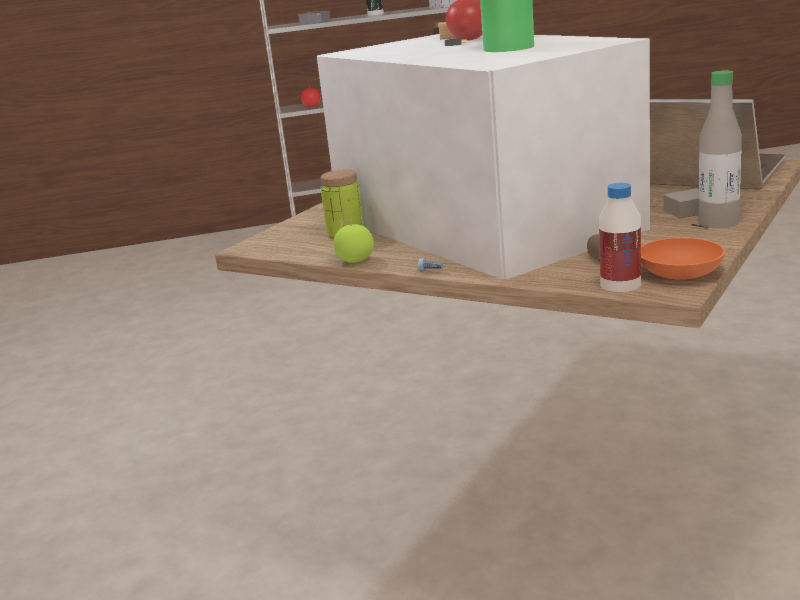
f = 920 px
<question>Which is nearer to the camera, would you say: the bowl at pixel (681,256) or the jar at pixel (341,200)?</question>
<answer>bowl</answer>
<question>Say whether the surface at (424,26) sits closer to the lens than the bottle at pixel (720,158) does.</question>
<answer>no</answer>
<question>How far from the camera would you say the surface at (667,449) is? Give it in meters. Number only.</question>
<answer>2.03</answer>
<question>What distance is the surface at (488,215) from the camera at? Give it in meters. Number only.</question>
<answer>1.29</answer>
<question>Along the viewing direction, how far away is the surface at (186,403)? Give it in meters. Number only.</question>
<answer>2.48</answer>
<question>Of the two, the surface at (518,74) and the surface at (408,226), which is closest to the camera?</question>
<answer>surface at (518,74)</answer>
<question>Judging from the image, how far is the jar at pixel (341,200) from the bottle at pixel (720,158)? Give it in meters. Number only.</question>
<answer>0.60</answer>
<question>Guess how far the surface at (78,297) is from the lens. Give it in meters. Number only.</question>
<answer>3.38</answer>
